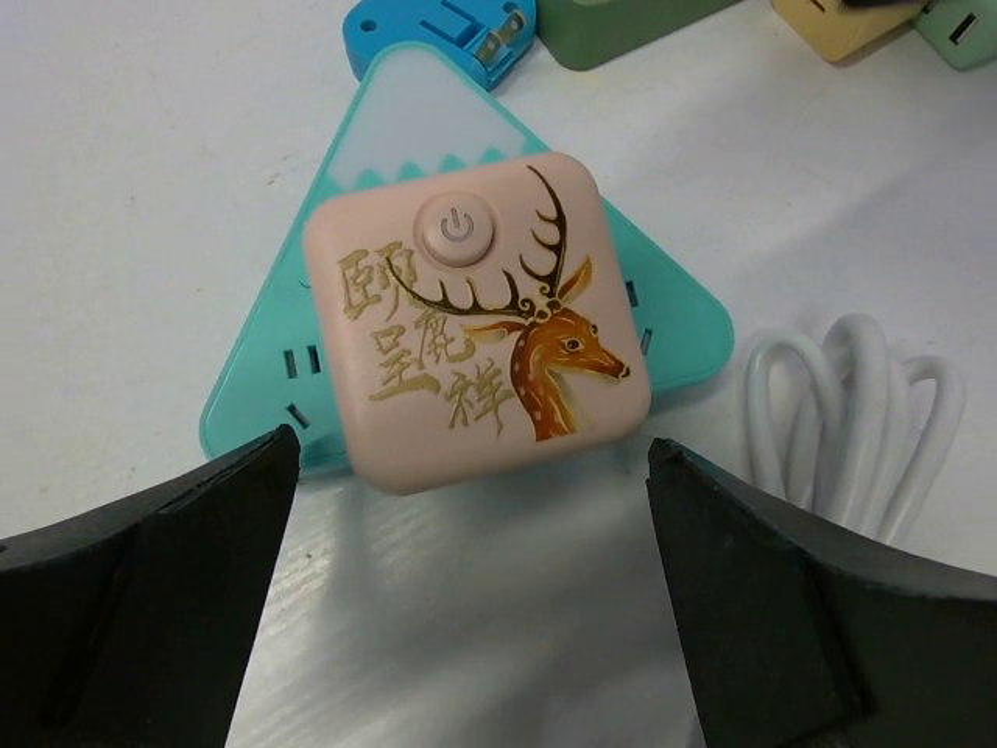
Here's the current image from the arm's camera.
**Is the green power strip located at (586, 31) rightward of where the gripper currently is?**
Yes

**Sideways, where's the teal plug adapter compared to the fingertips?**
Right by 184 millimeters

**How far in front of the end effector tip, along its axis, is the teal plug adapter?**
Approximately 178 millimeters

**If the hand keeps moving straight where it points, how far until the fingertips are level with the green power strip located at (586, 31)?**
Approximately 158 millimeters

